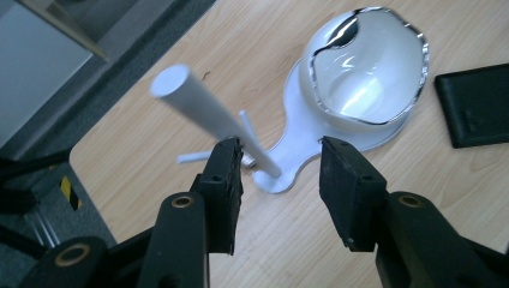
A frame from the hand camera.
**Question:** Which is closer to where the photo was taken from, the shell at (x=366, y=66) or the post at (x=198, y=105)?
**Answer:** The post.

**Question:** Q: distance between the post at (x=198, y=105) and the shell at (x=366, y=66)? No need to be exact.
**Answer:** 28 cm.

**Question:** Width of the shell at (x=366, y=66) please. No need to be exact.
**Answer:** 13 cm.

